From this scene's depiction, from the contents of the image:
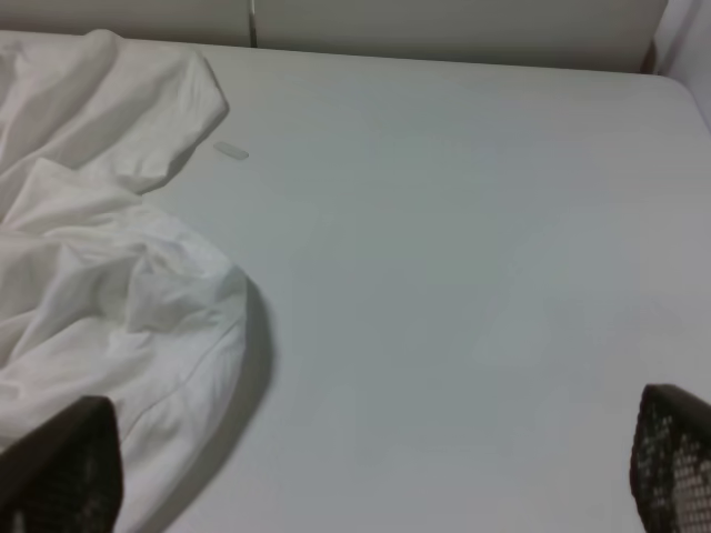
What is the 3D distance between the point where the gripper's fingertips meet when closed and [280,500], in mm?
251

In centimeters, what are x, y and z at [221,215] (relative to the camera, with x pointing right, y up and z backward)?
(-9.9, 4.1, -50.1)

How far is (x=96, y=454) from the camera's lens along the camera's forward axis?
10.8 centimetres

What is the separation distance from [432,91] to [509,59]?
11.4 centimetres

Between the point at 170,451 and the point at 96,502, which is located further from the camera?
the point at 170,451

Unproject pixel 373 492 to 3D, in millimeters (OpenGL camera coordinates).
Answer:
(11, -117, -357)

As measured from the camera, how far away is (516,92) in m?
0.638

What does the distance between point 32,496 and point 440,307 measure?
0.375 m

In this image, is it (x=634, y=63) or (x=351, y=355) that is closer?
(x=351, y=355)

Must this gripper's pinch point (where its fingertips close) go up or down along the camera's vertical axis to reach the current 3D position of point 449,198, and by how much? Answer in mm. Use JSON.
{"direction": "up", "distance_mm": 88}

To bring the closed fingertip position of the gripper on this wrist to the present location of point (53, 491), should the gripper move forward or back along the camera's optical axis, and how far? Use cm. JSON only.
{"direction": "back", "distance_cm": 2.5}

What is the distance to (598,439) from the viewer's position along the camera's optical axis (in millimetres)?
387

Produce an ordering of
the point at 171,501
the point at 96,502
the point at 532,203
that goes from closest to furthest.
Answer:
the point at 96,502, the point at 171,501, the point at 532,203

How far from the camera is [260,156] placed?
1.819 ft

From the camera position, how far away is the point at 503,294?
1.512 ft

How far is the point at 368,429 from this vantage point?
1.255 ft

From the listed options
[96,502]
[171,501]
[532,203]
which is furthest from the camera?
[532,203]

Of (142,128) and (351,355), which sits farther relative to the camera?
(142,128)

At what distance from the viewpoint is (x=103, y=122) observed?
0.565 m

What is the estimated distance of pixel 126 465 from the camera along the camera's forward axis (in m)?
0.357

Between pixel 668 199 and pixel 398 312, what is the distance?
0.257 meters

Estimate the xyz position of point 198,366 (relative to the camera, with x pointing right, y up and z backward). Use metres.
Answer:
(-0.092, -0.057, -0.396)

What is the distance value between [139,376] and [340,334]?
4.88 inches

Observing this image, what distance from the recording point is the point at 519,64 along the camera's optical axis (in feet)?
2.282

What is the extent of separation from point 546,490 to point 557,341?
0.106 metres

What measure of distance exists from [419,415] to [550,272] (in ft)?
0.517

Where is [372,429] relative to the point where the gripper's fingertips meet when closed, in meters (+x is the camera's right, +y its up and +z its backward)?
(0.006, -0.060, -0.263)
